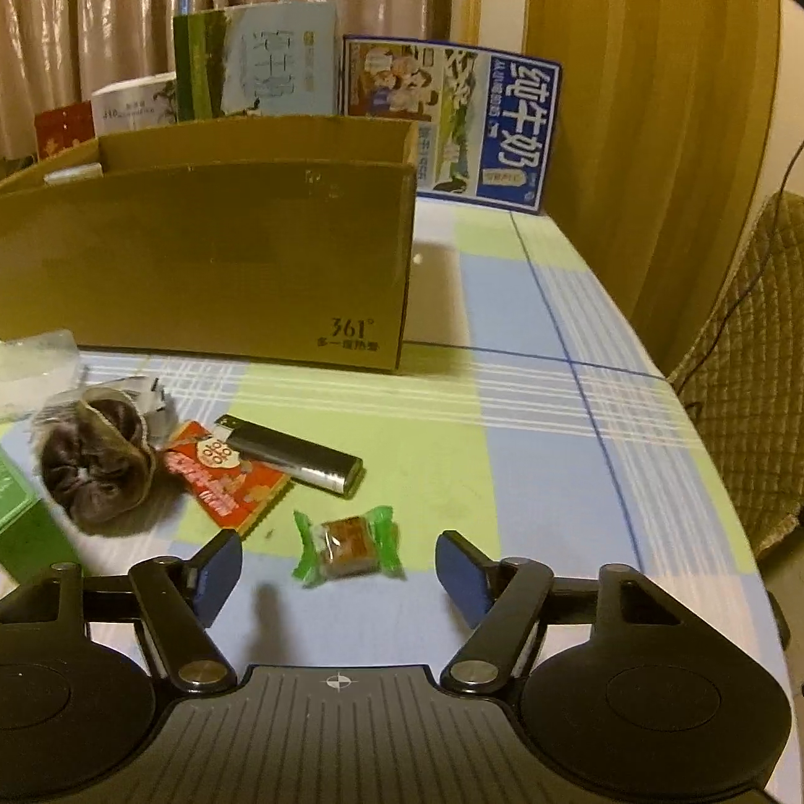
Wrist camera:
Q1. Suppose a detector swapped the horizontal pixel positions of the dark lighter and the dark pouch, with x growing rightward. Would the x-value it gives the dark pouch be too large or too small?
Options: too small | too large
A1. too large

Q2. On a slide of this picture viewed from its reverse side, which way from the dark pouch is the red snack packet at pixel 226,477, right or left?
Options: left | right
A2. left

